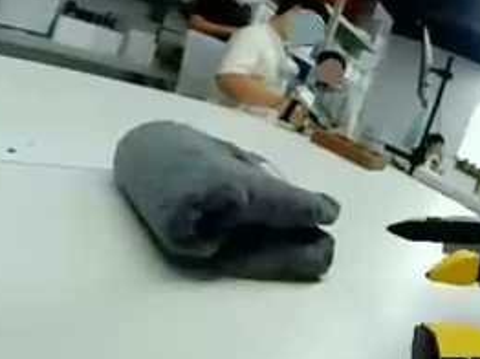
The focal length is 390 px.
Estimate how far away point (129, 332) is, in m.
0.193
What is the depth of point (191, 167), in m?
0.278
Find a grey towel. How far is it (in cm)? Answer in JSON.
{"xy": [224, 217], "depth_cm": 26.2}
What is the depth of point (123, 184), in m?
0.334
